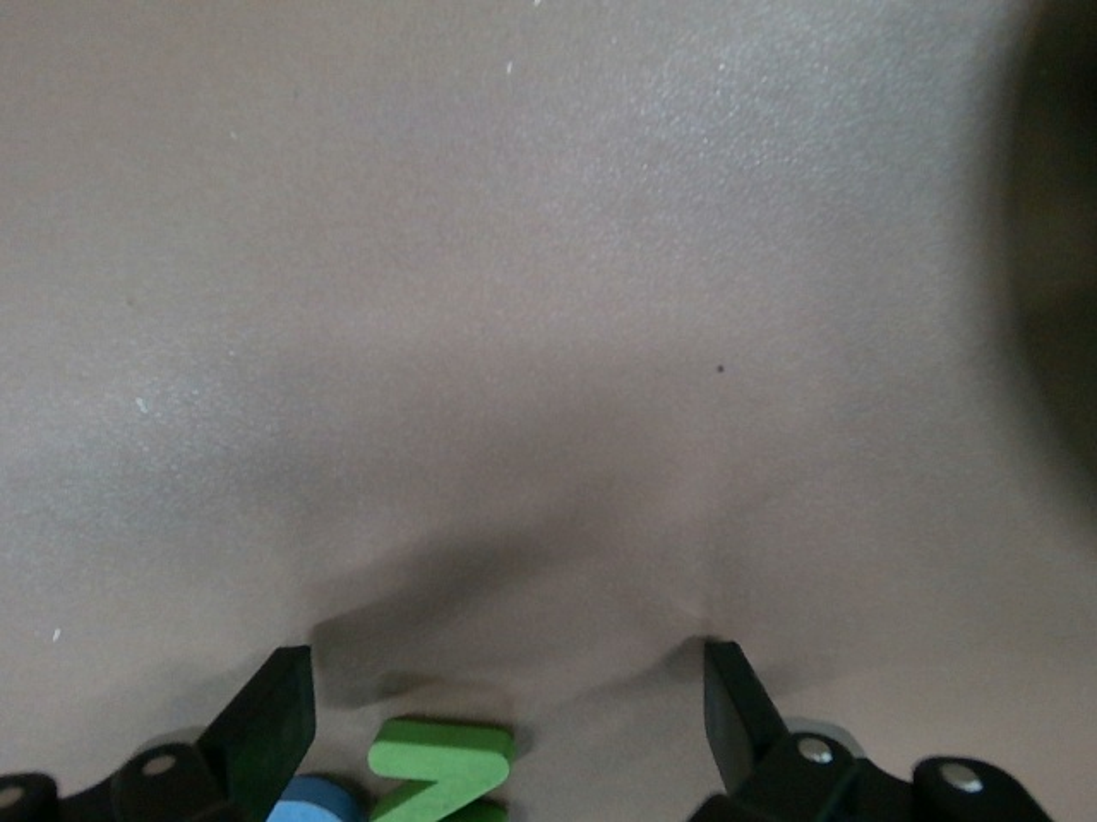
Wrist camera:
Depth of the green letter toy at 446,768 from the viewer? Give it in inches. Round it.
6 inches
